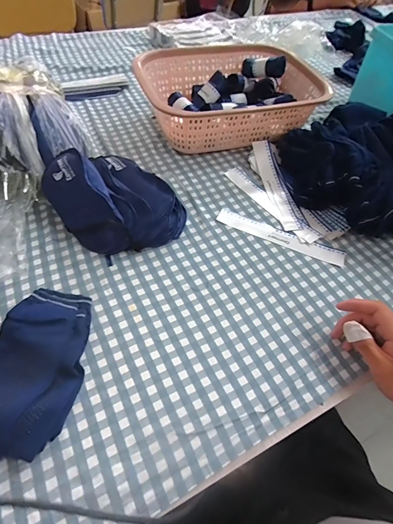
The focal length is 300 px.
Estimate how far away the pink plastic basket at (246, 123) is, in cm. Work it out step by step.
Edge pixels: (150, 104), (332, 88)
Real span ≈ 40.0 cm
Span in pixels = √((332 − 150)² + (104 − 88)²) = 183 px
Distance = focal length × real span / span in pixels = 300 × 40.0 / 183 = 65.6 cm
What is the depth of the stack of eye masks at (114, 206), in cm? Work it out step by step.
Edge pixels: (52, 160), (178, 238)
Real span ≈ 23.6 cm
Span in pixels = √((178 − 52)² + (238 − 160)²) = 148 px
Distance = focal length × real span / span in pixels = 300 × 23.6 / 148 = 47.8 cm
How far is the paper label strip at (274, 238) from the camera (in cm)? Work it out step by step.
Edge pixels: (218, 214), (345, 261)
Real span ≈ 23.1 cm
Span in pixels = √((345 − 218)² + (261 − 214)²) = 135 px
Distance = focal length × real span / span in pixels = 300 × 23.1 / 135 = 51.3 cm
